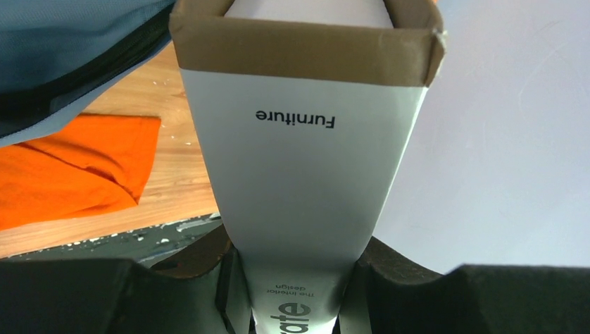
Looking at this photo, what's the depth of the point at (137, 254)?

It's 44.6 centimetres away.

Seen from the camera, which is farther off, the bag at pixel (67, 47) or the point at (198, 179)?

The point at (198, 179) is further.

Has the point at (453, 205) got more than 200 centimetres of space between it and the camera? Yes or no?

No.

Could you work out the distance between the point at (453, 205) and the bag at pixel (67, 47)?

It's about 75.8 centimetres.

